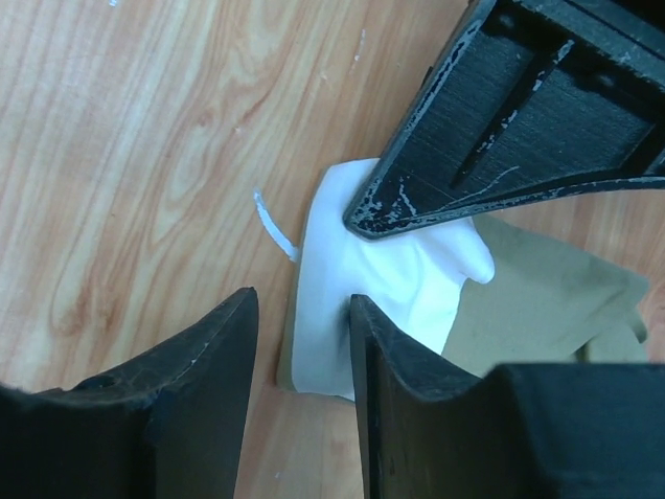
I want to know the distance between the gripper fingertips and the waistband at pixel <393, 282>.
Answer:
33 millimeters.
